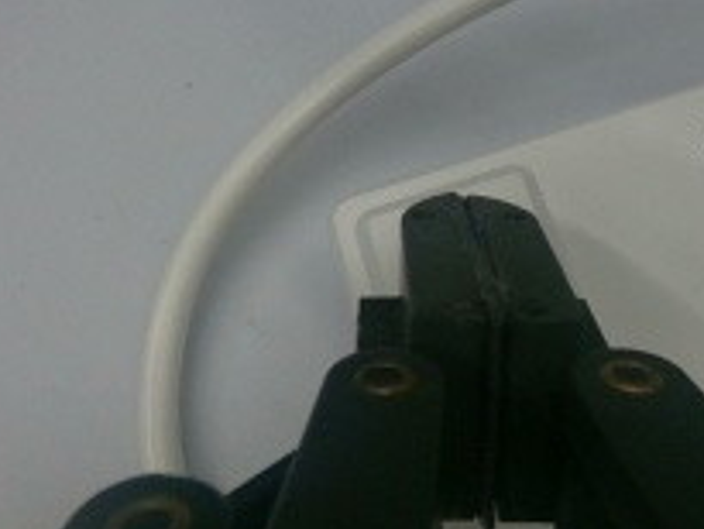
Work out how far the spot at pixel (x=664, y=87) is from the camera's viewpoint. about 0.15 m
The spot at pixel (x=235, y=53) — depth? about 0.16 m
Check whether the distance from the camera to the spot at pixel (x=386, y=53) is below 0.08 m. nope
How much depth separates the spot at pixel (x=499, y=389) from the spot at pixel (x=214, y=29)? about 0.09 m
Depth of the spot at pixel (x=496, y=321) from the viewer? about 0.08 m
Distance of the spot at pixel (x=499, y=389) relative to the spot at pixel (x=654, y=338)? about 0.04 m
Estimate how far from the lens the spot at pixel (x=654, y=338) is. about 0.11 m
